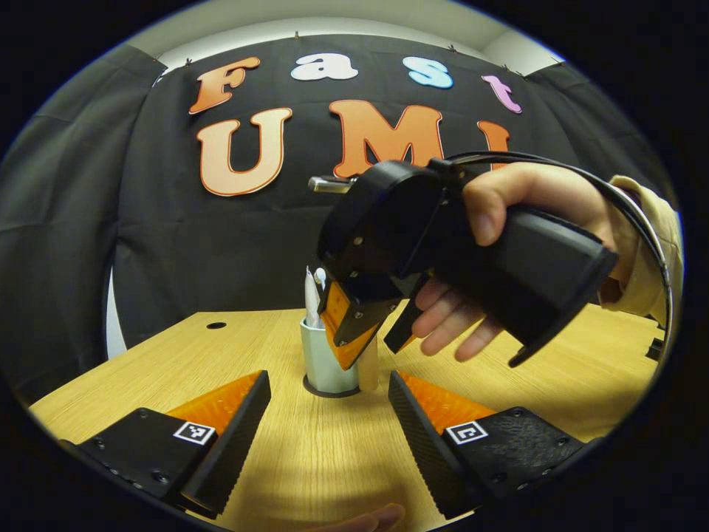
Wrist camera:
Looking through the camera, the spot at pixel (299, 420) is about 8.8 inches away.
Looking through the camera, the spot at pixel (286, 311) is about 26.4 inches away.
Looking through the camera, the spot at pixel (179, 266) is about 21.8 inches away.
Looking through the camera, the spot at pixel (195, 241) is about 22.0 inches away.
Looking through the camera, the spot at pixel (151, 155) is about 18.4 inches away.
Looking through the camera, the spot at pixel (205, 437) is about 2.1 inches away.
